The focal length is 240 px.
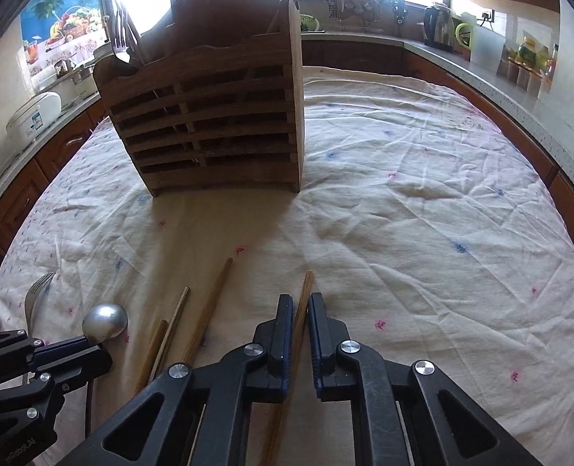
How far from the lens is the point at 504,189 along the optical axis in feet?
0.535

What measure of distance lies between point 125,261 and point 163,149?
0.091 metres

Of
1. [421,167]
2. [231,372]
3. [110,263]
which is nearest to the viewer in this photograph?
[231,372]

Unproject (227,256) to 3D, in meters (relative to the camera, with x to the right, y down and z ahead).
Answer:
(-0.037, 0.015, 0.149)

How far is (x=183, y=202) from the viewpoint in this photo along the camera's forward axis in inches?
7.38

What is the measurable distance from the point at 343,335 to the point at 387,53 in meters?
1.138

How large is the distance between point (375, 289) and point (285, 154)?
0.349 ft

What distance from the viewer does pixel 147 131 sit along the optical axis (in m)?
0.150

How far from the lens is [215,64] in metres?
0.112

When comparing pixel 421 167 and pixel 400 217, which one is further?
pixel 421 167

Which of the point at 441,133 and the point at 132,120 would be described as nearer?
the point at 132,120

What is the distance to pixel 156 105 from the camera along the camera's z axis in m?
0.133

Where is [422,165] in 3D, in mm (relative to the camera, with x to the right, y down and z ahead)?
(122, -62, 191)

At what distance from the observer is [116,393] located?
0.093m

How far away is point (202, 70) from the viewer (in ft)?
0.375

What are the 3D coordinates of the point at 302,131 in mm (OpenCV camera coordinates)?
(10, -74, 166)

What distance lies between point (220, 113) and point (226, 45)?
0.046 m

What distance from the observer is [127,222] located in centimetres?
18.2

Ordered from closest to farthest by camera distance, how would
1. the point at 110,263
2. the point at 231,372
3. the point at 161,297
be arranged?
the point at 231,372 < the point at 161,297 < the point at 110,263

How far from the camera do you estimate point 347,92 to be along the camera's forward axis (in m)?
0.306

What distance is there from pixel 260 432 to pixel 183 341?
6.3cm

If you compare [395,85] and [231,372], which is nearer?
[231,372]

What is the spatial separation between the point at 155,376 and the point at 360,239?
14.7 cm
